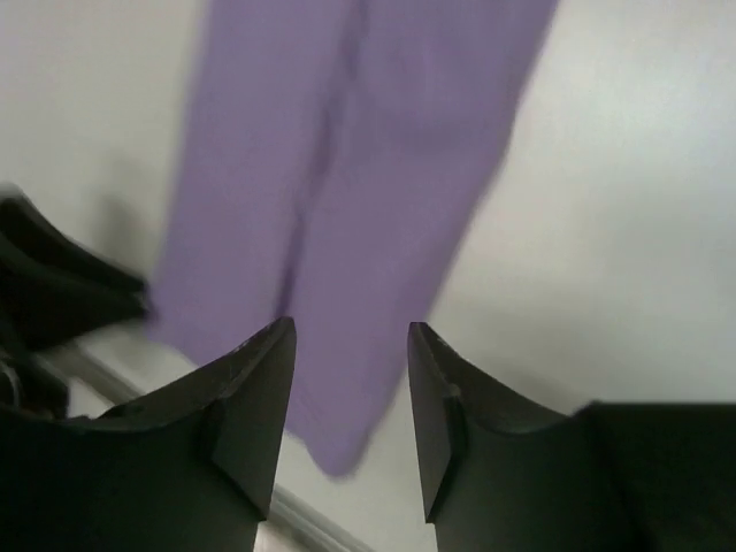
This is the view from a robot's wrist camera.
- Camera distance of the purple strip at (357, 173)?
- 0.246 metres.
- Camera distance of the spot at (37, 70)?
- 0.394 metres.
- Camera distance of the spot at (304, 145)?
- 0.261 metres.
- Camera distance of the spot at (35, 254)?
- 0.327 metres.
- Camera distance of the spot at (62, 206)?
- 0.407 metres.
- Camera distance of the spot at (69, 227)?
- 0.407 metres.
